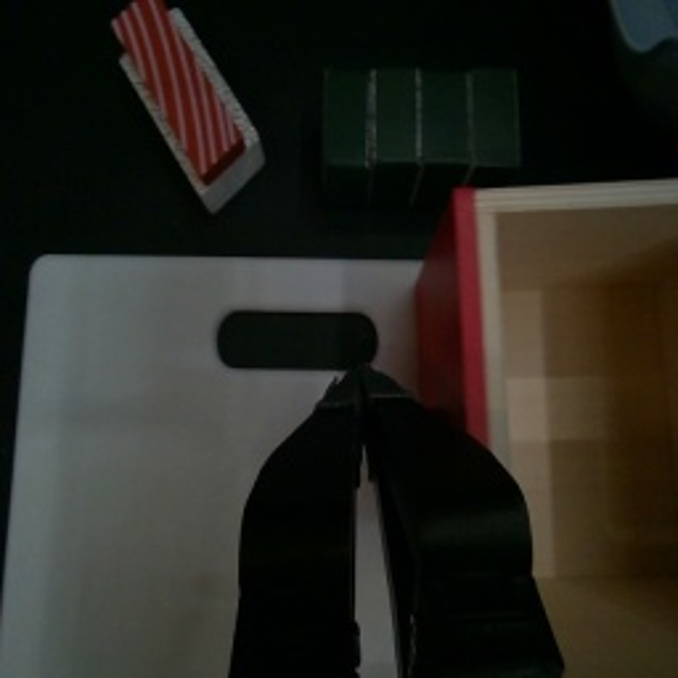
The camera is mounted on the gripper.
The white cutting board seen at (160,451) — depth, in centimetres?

About 21.7 cm

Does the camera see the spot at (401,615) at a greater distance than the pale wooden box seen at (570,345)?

No

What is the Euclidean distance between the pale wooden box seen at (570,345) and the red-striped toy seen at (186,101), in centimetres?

About 21.8 cm

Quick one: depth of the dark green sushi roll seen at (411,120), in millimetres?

About 189 mm

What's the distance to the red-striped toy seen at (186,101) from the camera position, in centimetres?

About 20.8 cm

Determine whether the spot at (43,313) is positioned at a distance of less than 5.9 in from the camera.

No

